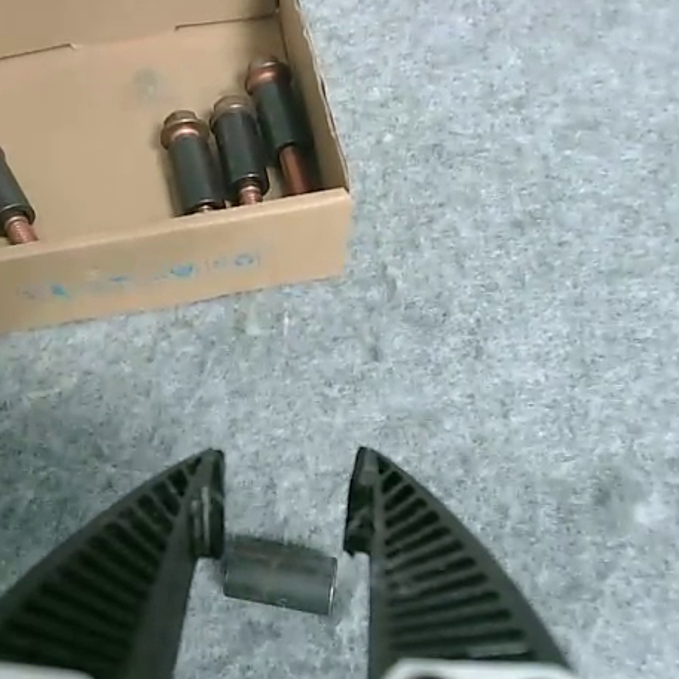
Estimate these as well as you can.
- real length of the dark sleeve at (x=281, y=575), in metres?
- Estimated 0.036 metres.
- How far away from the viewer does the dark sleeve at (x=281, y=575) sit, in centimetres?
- Its depth is about 20.7 centimetres.
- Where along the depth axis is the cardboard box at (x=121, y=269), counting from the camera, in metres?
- 0.232 metres, roughly.
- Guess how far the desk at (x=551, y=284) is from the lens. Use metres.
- That's 0.259 metres.
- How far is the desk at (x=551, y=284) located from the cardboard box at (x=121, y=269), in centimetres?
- They're about 16.2 centimetres apart.
